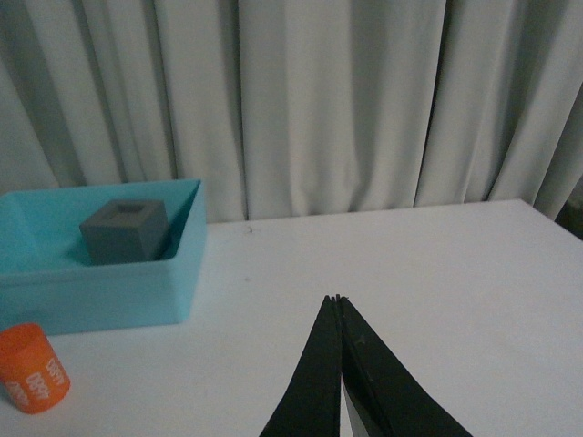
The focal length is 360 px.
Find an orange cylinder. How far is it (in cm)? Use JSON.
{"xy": [33, 368], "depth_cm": 34.2}
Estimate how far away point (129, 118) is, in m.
0.56
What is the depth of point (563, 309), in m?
0.48
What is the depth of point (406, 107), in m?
0.59
